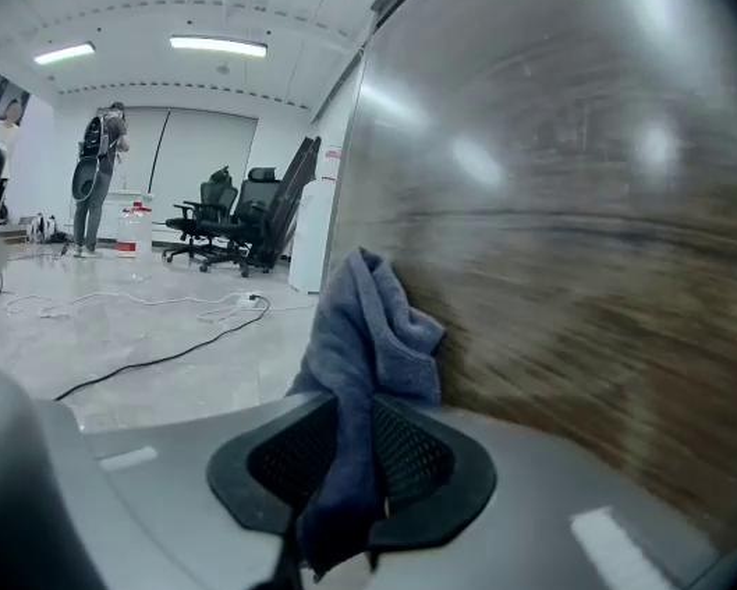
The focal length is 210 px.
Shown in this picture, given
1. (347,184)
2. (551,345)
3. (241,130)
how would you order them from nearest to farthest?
(551,345), (347,184), (241,130)

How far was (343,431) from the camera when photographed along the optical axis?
0.096 meters

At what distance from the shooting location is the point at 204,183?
6.465ft

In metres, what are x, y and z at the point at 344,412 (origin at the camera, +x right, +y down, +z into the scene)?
(-0.012, 0.059, 0.097)

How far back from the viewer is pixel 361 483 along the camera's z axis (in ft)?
0.287

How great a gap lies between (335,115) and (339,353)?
3.068m

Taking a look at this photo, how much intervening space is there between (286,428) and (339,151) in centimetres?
166.5

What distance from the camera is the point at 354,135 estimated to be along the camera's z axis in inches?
6.94

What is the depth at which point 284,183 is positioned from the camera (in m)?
2.100

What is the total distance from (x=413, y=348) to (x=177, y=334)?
83.7 centimetres

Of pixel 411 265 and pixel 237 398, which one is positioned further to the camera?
pixel 237 398

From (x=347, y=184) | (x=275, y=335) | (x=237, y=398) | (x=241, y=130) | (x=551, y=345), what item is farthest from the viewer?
(x=241, y=130)

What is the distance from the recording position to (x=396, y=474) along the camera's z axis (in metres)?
0.078

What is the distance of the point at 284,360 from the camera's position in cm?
60.8

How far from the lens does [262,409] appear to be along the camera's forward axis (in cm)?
7.4

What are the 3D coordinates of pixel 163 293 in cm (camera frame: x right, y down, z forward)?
(-110.2, -0.6, 84.5)

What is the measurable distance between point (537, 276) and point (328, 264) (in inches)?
7.18

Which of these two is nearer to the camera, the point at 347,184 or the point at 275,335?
the point at 347,184

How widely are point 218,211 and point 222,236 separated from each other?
1.567 feet

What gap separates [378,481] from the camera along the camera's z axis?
91 millimetres

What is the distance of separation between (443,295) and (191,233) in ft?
8.458

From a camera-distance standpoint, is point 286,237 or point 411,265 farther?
point 286,237

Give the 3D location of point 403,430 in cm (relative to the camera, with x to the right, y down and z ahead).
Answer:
(1.5, 5.6, 7.8)
